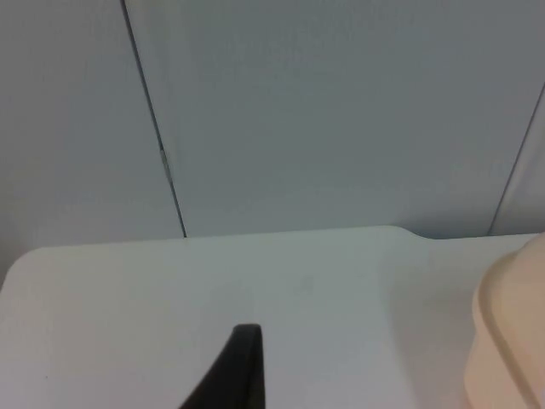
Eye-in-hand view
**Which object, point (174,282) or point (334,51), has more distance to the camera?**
point (174,282)

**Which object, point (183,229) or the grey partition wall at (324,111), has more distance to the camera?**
point (183,229)

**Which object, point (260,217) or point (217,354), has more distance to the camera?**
point (260,217)

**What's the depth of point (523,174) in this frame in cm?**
63.0 cm

